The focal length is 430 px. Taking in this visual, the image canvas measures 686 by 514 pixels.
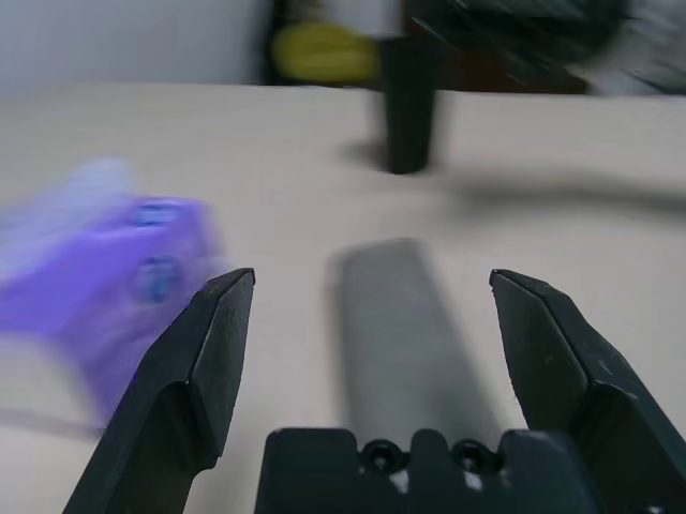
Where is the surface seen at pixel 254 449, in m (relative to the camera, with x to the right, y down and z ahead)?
(-0.039, 0.084, 0.181)

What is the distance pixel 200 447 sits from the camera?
0.281ft

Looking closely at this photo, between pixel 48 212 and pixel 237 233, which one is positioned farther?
pixel 237 233

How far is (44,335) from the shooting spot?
161 millimetres

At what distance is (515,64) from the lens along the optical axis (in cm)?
27.3

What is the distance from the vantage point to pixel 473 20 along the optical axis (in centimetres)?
27.2

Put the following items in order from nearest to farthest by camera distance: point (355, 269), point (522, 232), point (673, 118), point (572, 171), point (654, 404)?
point (654, 404)
point (355, 269)
point (522, 232)
point (572, 171)
point (673, 118)

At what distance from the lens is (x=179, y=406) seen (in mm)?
79

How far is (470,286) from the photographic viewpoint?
262 millimetres

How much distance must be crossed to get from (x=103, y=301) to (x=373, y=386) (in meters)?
0.124

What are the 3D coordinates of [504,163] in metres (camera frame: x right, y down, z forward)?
(0.160, -0.092, 0.419)

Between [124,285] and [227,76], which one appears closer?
[124,285]

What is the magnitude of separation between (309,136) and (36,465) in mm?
440

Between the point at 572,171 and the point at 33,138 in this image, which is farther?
the point at 33,138

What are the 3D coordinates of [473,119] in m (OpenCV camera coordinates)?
(0.168, -0.177, 0.544)

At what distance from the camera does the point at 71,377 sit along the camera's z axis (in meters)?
0.173

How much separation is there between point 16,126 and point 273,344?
2.435 feet

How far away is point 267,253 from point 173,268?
0.092 metres

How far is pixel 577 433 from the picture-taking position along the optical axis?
80 millimetres

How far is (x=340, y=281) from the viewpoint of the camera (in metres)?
0.234

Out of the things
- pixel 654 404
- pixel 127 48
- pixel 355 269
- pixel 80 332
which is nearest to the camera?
pixel 654 404

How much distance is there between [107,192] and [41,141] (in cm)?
49.9

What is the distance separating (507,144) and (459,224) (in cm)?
19.1
